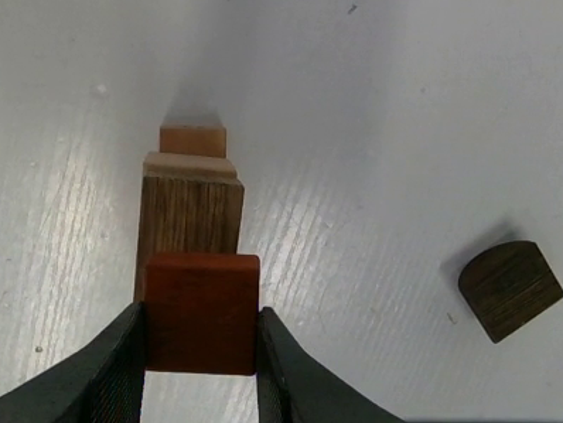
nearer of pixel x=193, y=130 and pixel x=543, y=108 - pixel x=193, y=130
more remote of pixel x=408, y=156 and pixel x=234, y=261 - pixel x=408, y=156
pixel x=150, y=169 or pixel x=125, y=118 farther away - pixel x=125, y=118
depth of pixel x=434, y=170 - 23.3 cm
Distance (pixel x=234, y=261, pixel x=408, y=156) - 11.3 cm
